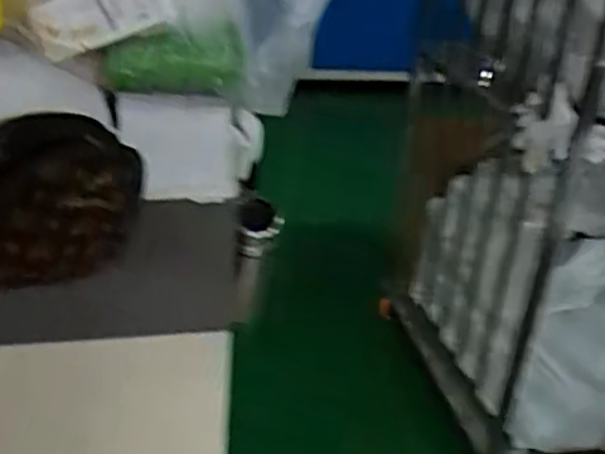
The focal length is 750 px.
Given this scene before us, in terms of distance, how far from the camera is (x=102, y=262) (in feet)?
2.645

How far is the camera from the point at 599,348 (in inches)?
65.57

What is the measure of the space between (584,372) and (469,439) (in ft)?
1.216

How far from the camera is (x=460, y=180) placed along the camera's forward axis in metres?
2.033

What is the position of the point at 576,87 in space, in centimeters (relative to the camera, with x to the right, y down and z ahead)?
(50.5, -25.8, 142.1)

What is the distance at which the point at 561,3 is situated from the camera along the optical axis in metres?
1.426

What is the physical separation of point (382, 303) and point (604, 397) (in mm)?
823

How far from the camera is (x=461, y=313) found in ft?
6.266

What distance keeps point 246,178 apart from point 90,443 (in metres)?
0.421

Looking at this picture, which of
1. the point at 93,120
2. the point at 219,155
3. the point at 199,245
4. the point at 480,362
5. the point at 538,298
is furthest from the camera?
the point at 480,362

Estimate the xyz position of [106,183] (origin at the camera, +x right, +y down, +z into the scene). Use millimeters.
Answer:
(-191, -42, 721)

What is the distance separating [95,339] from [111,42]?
16.39 inches

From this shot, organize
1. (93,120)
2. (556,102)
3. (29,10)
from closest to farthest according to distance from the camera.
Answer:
(29,10) → (93,120) → (556,102)

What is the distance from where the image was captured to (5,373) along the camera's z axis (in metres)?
0.992

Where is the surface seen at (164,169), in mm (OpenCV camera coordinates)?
(-151, -63, 813)

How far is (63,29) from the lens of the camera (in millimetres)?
725

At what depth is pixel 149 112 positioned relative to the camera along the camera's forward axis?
2.488ft

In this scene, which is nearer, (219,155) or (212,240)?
(219,155)

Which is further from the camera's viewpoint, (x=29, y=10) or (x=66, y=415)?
(x=66, y=415)

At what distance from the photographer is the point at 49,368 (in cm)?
98.6

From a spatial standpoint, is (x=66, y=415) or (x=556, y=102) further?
(x=556, y=102)

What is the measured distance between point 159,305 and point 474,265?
1098mm

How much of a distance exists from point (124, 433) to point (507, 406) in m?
1.051
